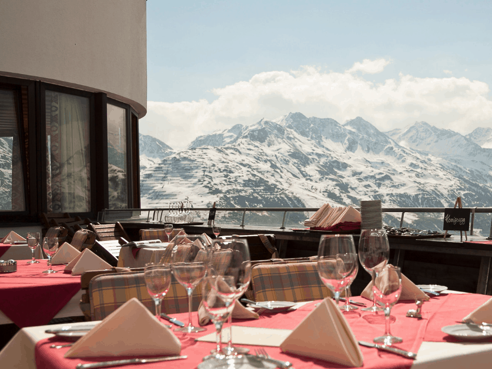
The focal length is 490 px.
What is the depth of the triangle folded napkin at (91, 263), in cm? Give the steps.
Edge pixels: (64, 271), (107, 262)
True span ~ 24.4 cm
Span in the image = sqrt((107 - 64)**2 + (271 - 262)**2) = 44 px
Depth = focal length * true span / span in the image = 490 * 24.4 / 44 = 271.7 cm
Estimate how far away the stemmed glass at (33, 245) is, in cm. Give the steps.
Edge pixels: (33, 232), (33, 263)
True span ~ 21.2 cm
Span in the image = 263 - 232 = 31 px
Depth = focal length * true span / span in the image = 490 * 21.2 / 31 = 335.1 cm
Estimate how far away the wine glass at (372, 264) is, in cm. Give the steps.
Edge pixels: (373, 228), (373, 311)
True span ~ 23.8 cm
Span in the image = 311 - 228 = 83 px
Depth = focal length * true span / span in the image = 490 * 23.8 / 83 = 140.5 cm
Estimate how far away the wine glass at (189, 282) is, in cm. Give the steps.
Edge pixels: (188, 262), (190, 333)
True span ~ 17.8 cm
Span in the image = sqrt((190 - 188)**2 + (333 - 262)**2) = 71 px
Depth = focal length * true span / span in the image = 490 * 17.8 / 71 = 122.8 cm
